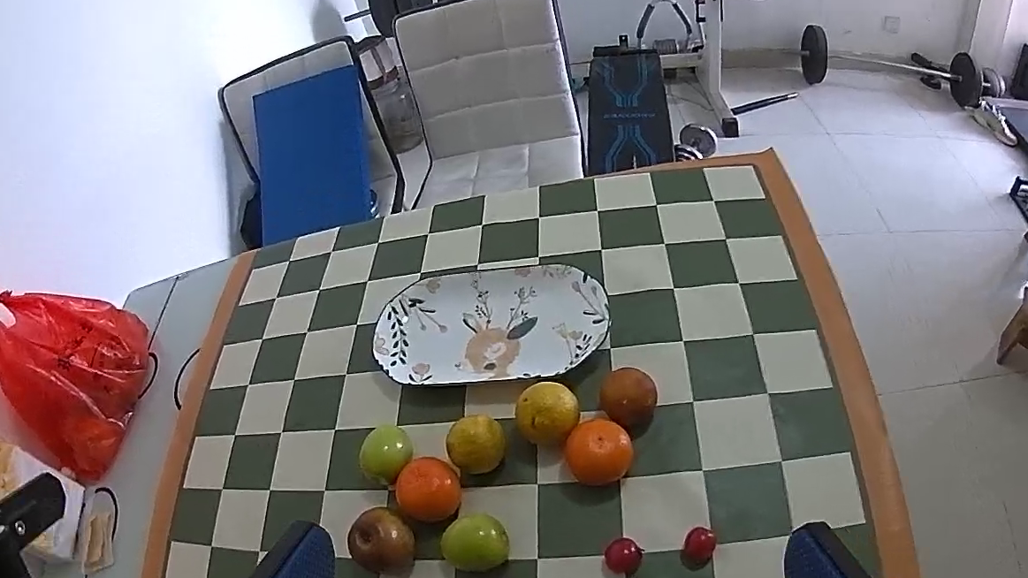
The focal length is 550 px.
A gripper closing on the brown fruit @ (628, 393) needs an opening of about 0.056 m.
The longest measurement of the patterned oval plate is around 0.273 m.
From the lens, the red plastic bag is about 0.570 m away.
